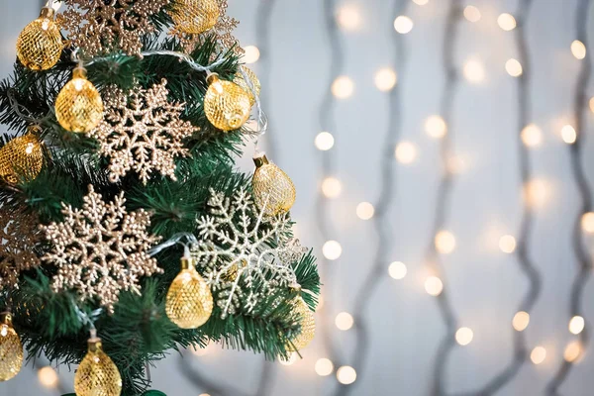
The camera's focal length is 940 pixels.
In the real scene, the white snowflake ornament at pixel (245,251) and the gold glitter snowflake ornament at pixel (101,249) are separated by 136 millimeters, point to point.
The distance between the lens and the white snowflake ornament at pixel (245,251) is 845 millimeters.
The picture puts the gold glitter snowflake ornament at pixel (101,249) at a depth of 772 millimeters.
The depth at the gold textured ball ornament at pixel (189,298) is 748 millimeters.
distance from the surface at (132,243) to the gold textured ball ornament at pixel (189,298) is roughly 74 millimeters
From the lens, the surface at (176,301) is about 748 millimeters away.
